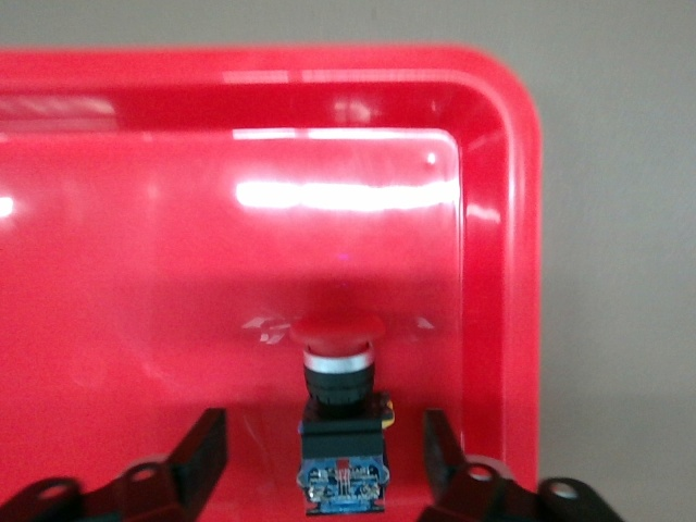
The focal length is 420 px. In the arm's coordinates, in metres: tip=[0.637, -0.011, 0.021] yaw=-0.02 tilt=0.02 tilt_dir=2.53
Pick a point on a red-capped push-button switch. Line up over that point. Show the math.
Red-capped push-button switch: pixel (339, 375)
Spot straight below the gripper: (325, 425)
Offset right in the image ~ 0.007 m
Offset up in the image ~ 0.021 m
Image right, in the arm's axes = (cos(yaw), sin(yaw)) = (cos(-0.02), sin(-0.02)) = (1.000, -0.020)
Image up, in the arm's axes = (-sin(yaw), cos(yaw)) = (0.020, 1.000)
Move = offset right * image right + offset up * image up = 0.007 * (1.000, -0.020) + 0.021 * (0.020, 1.000) = (0.007, 0.021) m
Goal = tip + move = (0.637, -0.011) + (0.007, 0.021) = (0.644, 0.010) m
Distance to move = sqrt(0.007**2 + 0.021**2) = 0.022 m
Already lined up (within 0.02 m)? 0.022 >= 0.02, so no
